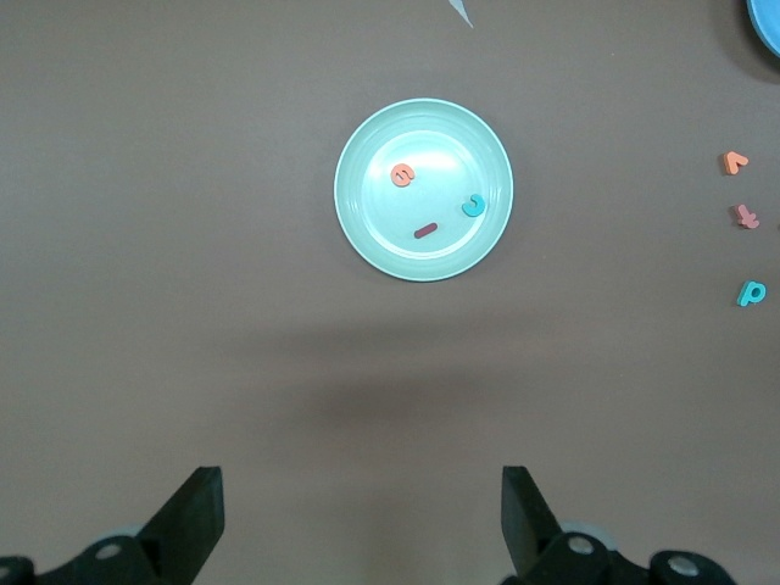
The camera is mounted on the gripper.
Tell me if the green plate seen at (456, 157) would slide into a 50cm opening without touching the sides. yes
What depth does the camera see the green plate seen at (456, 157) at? Around 53.4cm.
